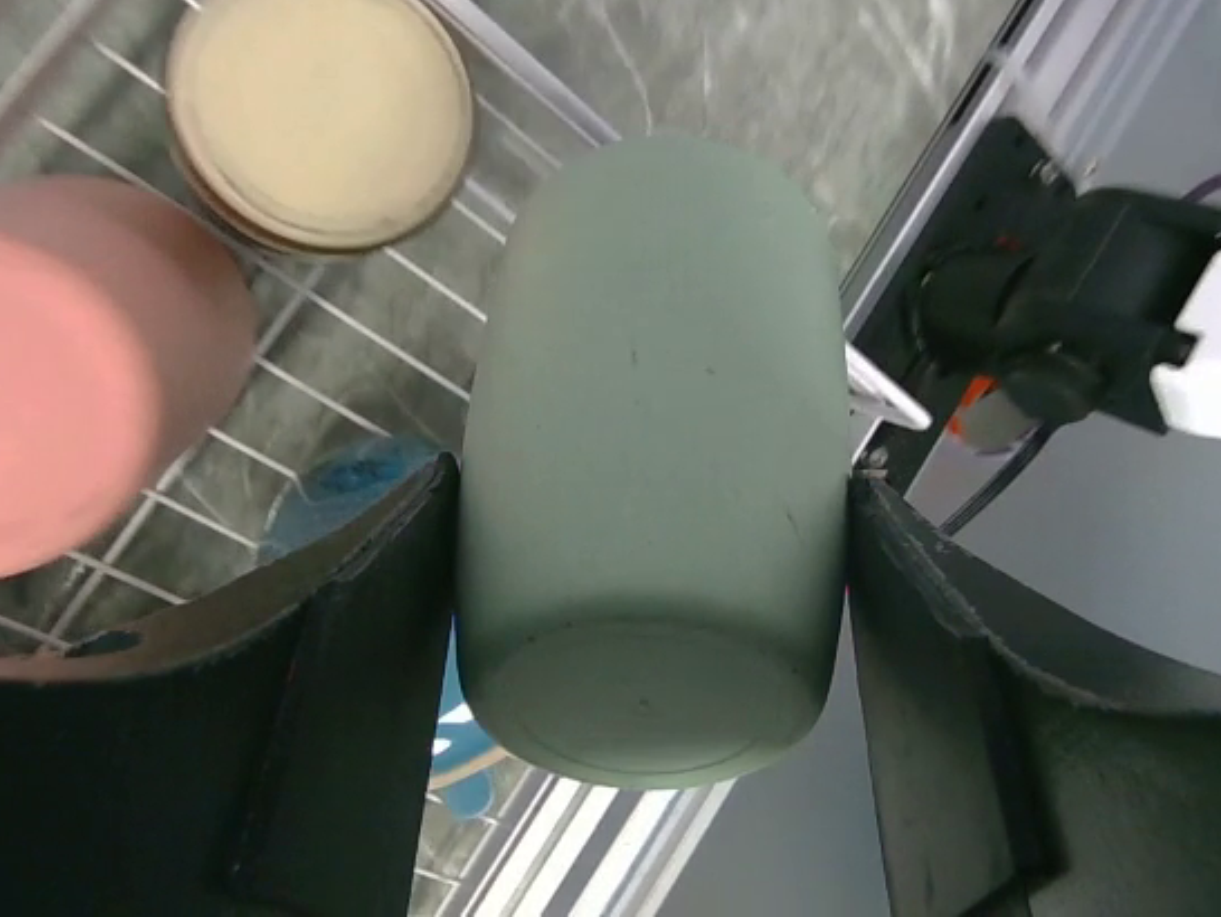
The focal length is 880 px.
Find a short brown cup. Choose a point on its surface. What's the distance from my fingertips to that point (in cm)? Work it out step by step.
Where the fingertips would meet: pixel (664, 490), depth ~ 14.9 cm
Short brown cup: pixel (318, 101), depth ~ 19.5 cm
Ahead = object depth - fingertip depth = 19.5 - 14.9 = 4.6 cm
Right of the fingertips ~ -7.9 cm
Down from the fingertips ~ -8.1 cm
Straight-line distance = sqrt(ahead**2 + right**2 + down**2) = sqrt(4.6**2 + (-7.9)**2 + (-8.1)**2) = 12.2 cm
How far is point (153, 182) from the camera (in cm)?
29.3
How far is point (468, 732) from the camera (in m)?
0.214
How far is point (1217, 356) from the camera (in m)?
0.287
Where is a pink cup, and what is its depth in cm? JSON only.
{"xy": [88, 370], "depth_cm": 14.7}
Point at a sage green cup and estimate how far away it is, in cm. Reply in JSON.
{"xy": [647, 558], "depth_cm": 11.1}
